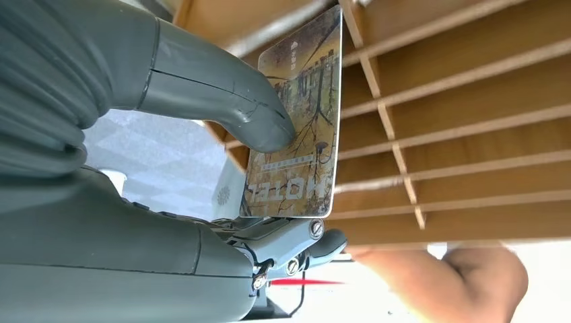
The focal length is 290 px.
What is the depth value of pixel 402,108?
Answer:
Approximately 6.0 inches
